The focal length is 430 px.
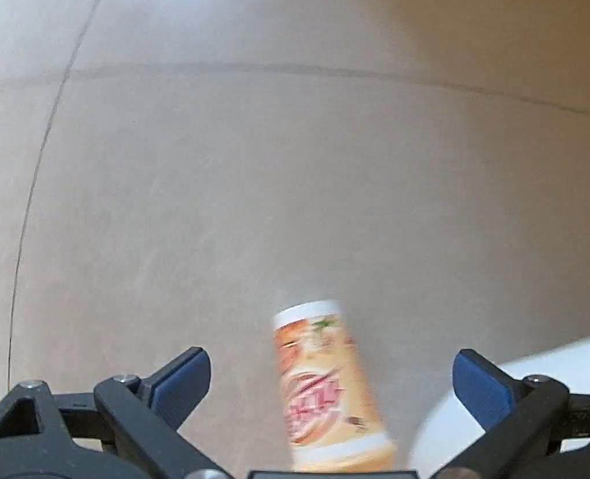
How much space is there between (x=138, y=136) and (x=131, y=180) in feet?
0.157

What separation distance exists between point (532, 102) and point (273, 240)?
15.48 inches

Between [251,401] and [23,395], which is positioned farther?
[251,401]

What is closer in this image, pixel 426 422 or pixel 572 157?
pixel 426 422

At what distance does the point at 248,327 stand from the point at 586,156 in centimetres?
48.4

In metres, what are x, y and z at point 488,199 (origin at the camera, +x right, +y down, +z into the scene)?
(0.211, -0.046, 0.440)

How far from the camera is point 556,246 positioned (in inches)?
16.97

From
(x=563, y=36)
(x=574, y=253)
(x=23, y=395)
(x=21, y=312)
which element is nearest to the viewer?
(x=23, y=395)

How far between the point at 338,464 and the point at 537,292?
0.953 ft

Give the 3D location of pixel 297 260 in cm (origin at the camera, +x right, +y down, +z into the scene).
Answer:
(0.3, 1.9, 39.4)

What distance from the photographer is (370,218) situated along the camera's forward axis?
0.416 m

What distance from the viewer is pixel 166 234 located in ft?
1.267

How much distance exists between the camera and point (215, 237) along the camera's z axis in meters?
0.391

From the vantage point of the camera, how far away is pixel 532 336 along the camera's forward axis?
0.395 meters

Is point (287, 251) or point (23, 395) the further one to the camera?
point (287, 251)

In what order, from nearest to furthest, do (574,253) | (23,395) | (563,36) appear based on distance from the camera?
(23,395) < (574,253) < (563,36)

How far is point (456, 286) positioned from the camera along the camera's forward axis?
0.404m

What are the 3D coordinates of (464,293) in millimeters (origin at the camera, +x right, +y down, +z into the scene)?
(167, 53, 403)

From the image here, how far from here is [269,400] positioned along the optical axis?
35.2cm

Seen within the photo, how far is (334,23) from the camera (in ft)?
1.609

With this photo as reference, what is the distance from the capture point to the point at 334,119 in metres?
0.446

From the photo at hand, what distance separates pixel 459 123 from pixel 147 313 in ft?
1.287

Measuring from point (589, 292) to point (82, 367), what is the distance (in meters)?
0.541
